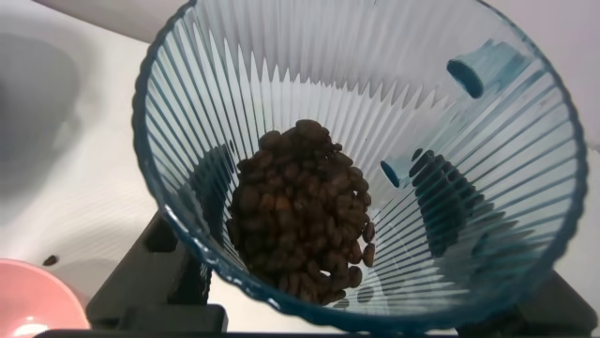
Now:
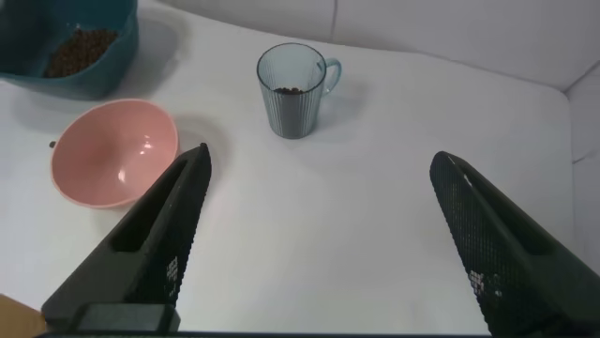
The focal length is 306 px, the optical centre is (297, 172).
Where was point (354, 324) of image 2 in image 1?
out of view
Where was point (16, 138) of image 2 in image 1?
out of view
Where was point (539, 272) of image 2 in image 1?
on the gripper
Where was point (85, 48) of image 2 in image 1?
out of view
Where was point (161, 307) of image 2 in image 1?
on the gripper
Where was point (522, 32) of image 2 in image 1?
[581, 89]
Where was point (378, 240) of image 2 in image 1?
out of view
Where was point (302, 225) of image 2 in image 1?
out of view
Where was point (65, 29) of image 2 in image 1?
out of view
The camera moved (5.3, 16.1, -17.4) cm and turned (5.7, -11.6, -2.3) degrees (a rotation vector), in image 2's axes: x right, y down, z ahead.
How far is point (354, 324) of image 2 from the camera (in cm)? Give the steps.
In image 1: out of view, so can't triangulate
Depth ≈ 34.6 cm
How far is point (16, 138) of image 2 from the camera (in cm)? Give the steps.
In image 1: out of view, so can't triangulate
Depth ≈ 45.0 cm
